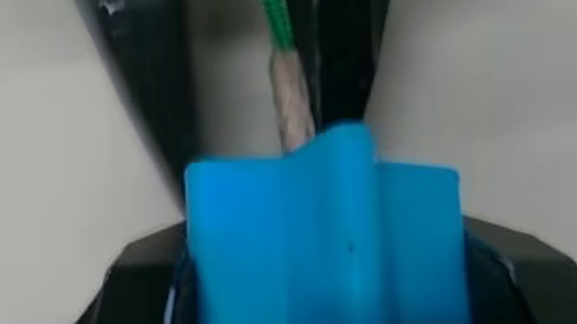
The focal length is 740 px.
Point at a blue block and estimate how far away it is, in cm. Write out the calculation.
Pixel: (330, 285)
Endpoints: (199, 285), (466, 262)
Apparent span = √((466 - 199)² + (285 - 262)²) = 268 px
Real span ≈ 3.0 cm
Distance from the camera = focal length · real span / apparent span = 740 · 3.0 / 268 = 8.3 cm
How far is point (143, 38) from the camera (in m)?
0.091
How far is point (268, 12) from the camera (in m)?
0.117
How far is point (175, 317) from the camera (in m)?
0.072
